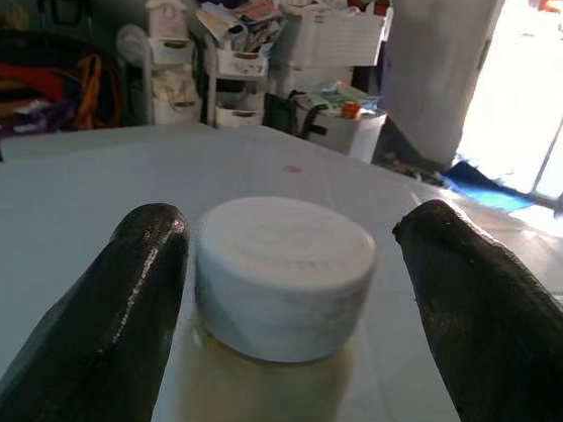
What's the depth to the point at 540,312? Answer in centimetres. About 6.3 centimetres.
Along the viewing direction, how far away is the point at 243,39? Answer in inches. About 55.3 inches from the camera.
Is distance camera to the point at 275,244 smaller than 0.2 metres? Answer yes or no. Yes.
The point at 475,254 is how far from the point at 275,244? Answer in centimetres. Roughly 3.8 centimetres.
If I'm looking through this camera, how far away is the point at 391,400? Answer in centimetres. The depth is 23.8 centimetres.
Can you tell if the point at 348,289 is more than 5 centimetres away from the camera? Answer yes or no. Yes.
